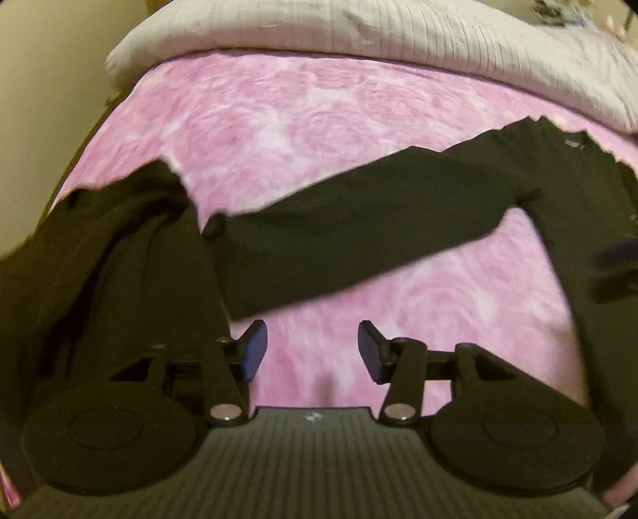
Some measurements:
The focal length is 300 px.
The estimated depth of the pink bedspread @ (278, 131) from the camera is 37.9 cm.
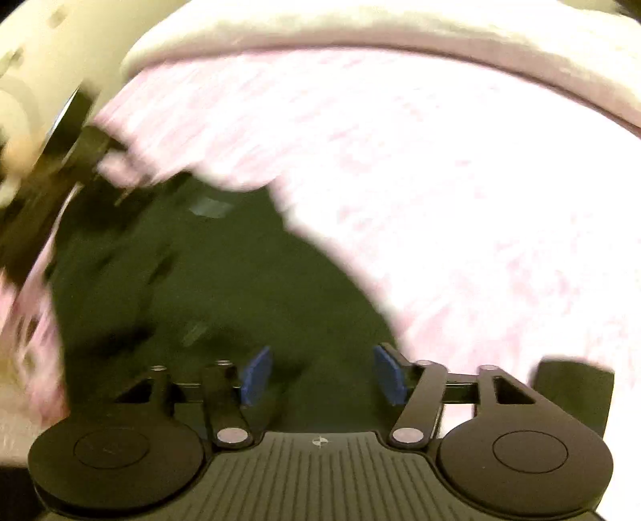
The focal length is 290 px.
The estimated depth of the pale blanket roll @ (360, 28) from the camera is 36.0 cm.
